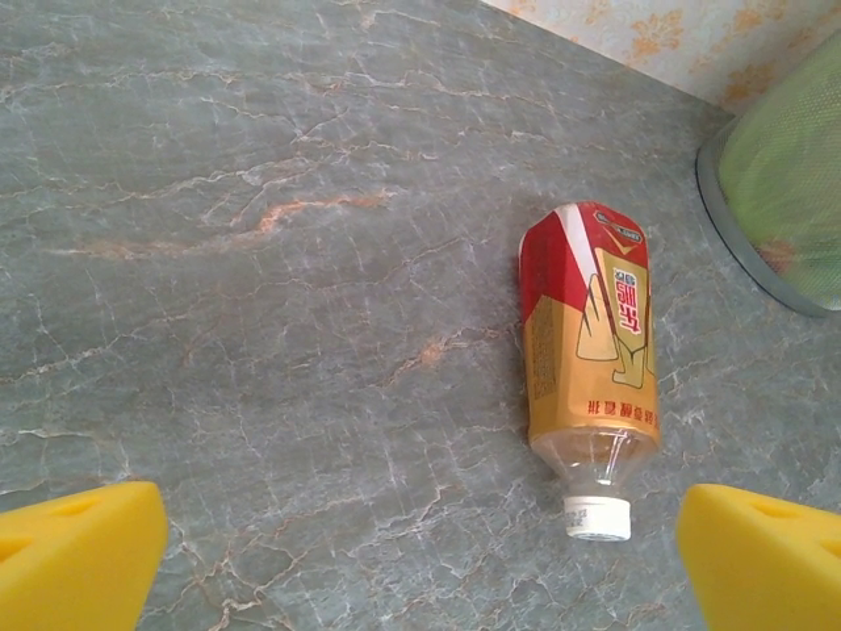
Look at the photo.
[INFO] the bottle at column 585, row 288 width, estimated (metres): 0.066
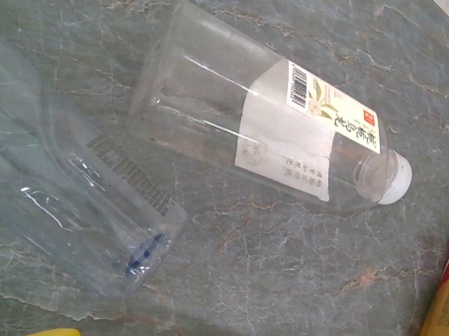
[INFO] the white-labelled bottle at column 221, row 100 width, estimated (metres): 0.074
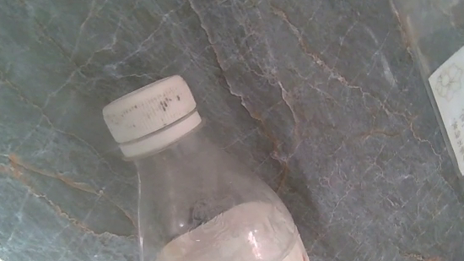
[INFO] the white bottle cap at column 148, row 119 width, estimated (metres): 0.020
